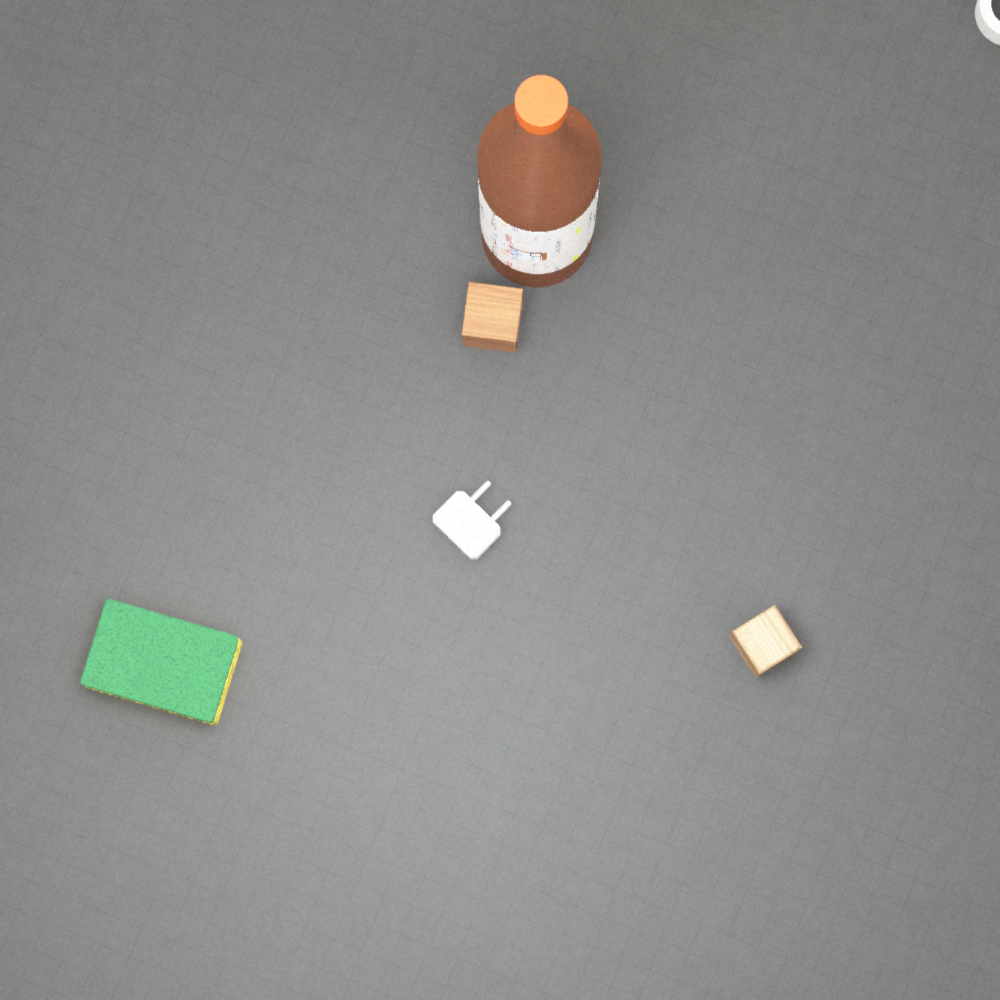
> Give the depth of the plug at pixel x=469, y=522 relative to the camera. In m, please. Use a full sentence.
The photo places the plug at pixel x=469, y=522 at a depth of 1.75 m.
> Give the depth of the sponge at pixel x=161, y=662 relative to the camera. In m, please. Use a full sentence.
The photo places the sponge at pixel x=161, y=662 at a depth of 1.73 m.
> Give the depth of the surface at x=274, y=209 relative to the camera. In m, please. Use a full sentence.
The photo places the surface at x=274, y=209 at a depth of 1.80 m.
